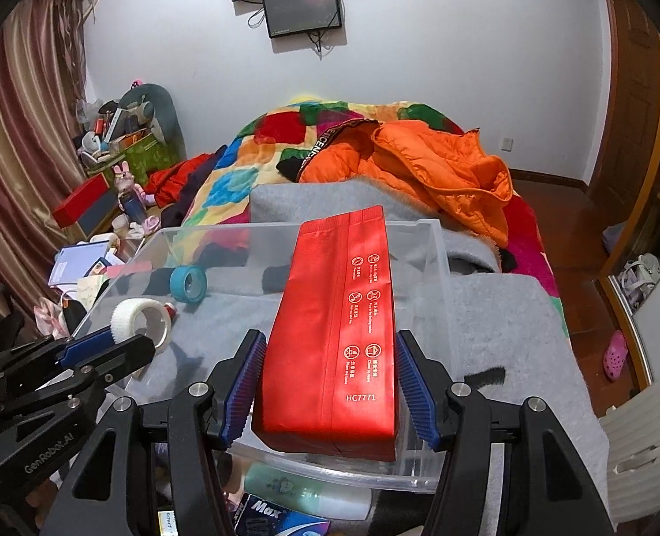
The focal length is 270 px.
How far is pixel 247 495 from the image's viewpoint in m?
0.11

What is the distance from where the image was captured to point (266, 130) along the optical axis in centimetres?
69.5

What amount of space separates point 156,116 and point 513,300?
1942mm

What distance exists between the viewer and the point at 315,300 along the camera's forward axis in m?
0.12

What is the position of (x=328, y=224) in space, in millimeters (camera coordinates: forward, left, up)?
(159, 1, 25)

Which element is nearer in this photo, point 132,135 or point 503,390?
point 503,390

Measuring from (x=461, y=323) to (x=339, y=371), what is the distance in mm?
140

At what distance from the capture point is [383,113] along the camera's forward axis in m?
0.74

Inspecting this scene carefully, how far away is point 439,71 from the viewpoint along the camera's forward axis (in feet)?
3.81

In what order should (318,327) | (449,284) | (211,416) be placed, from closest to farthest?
(211,416)
(318,327)
(449,284)

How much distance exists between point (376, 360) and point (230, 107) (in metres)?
1.80

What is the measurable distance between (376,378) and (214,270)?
210 millimetres

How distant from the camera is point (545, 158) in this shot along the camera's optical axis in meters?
1.39

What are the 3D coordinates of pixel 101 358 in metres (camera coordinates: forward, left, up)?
(0.098, 0.119, -0.047)

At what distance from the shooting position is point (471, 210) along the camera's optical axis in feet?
1.10

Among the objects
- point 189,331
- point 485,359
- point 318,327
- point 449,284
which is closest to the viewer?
point 318,327

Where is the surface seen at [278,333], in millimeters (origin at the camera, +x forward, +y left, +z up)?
(113, 22, -28)

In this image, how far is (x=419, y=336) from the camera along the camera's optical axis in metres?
0.19

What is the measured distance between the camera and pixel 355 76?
1264mm

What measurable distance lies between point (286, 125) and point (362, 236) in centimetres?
69.8

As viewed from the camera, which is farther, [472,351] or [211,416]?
[472,351]

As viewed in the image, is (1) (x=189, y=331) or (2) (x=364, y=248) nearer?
(2) (x=364, y=248)

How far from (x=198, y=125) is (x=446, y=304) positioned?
1.93 m
